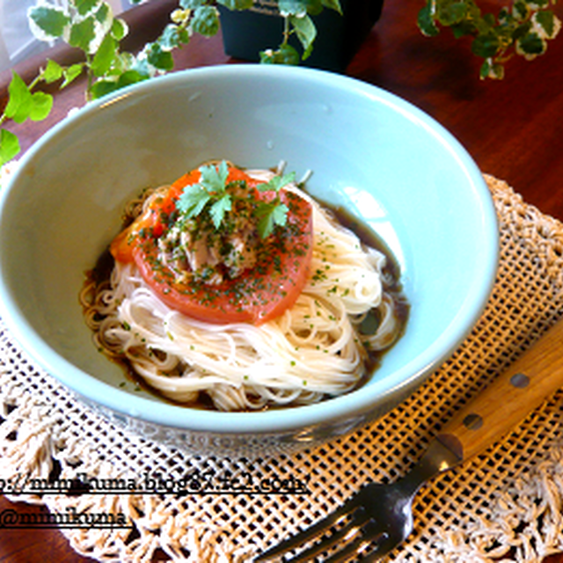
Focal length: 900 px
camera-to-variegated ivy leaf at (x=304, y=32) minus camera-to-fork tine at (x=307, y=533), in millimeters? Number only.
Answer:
87
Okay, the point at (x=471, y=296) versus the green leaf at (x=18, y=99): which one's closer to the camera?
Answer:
point at (x=471, y=296)
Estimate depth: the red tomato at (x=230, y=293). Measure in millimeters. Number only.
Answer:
355
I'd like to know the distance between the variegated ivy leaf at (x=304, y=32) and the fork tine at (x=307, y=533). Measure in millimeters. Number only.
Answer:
216
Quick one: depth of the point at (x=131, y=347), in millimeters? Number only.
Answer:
358
